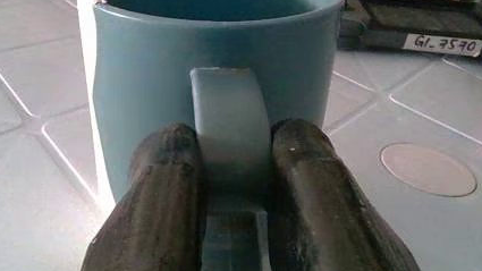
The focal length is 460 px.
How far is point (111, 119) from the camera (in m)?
0.13
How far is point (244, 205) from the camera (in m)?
0.09
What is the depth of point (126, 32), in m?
0.11
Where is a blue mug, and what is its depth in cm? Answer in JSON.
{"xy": [221, 49], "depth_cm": 10.4}
